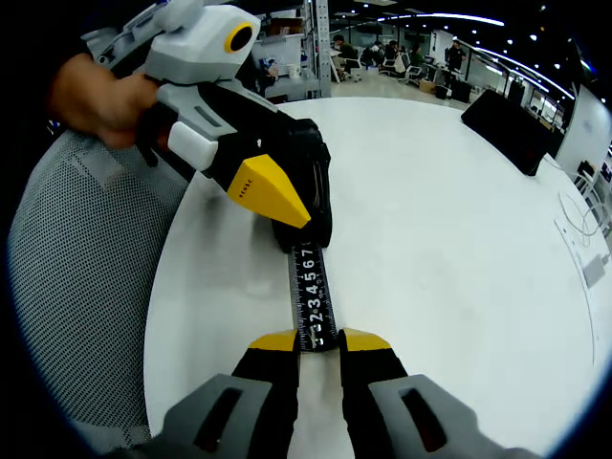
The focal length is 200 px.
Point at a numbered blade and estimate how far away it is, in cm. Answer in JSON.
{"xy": [313, 313], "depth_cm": 11.9}
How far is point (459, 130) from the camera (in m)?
0.308
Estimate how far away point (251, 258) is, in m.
0.163
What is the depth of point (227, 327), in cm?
12.8
